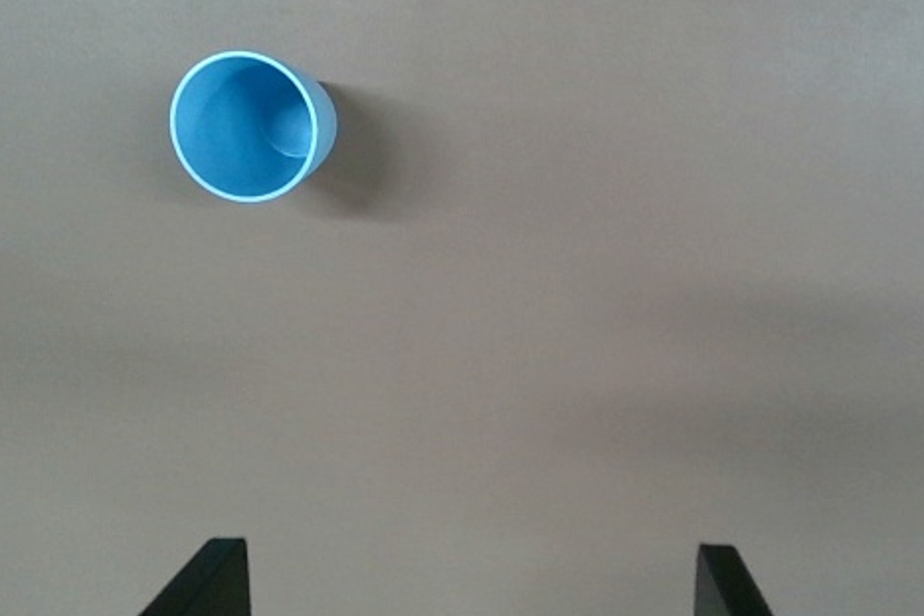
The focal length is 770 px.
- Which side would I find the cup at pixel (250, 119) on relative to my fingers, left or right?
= left
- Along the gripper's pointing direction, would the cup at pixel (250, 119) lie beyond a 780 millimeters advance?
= No
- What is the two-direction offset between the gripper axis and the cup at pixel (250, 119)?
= 164 millimeters left and 124 millimeters up
